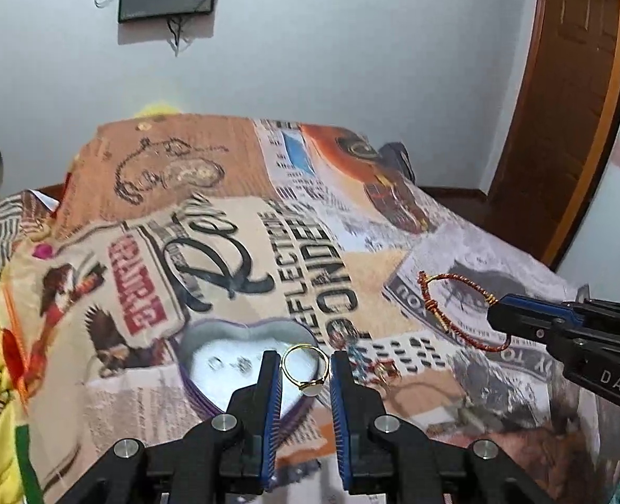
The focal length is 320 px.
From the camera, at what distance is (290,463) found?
0.176 meters

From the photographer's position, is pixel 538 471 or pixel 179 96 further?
pixel 179 96

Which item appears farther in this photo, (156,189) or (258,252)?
(156,189)

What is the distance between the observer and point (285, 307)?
0.302 m

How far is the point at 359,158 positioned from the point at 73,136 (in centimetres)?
130.2

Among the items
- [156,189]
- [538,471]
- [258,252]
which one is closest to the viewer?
[538,471]

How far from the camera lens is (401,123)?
168.4 cm

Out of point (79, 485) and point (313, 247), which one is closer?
point (79, 485)

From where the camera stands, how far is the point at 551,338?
0.130m

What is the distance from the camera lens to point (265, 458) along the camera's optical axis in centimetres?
6.7

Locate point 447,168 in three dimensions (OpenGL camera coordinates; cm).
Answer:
(91.4, 57.2, -198.7)

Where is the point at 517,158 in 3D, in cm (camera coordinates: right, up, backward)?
(137.9, 65.8, -178.3)

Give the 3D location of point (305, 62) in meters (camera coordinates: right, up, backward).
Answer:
(-0.022, 0.894, -1.339)

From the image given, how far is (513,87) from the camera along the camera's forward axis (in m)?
1.676

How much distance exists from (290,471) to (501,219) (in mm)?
2295

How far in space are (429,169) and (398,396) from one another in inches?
76.89

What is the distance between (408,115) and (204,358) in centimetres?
180.1

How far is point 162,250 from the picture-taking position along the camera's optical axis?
1.057 feet

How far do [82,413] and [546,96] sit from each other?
2383 mm

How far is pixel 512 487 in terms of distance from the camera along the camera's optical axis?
0.154 ft

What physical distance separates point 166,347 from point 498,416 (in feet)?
0.996

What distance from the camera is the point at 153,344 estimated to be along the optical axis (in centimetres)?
24.6

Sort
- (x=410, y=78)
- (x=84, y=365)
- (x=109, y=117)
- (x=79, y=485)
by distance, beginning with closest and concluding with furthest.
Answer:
1. (x=79, y=485)
2. (x=84, y=365)
3. (x=109, y=117)
4. (x=410, y=78)
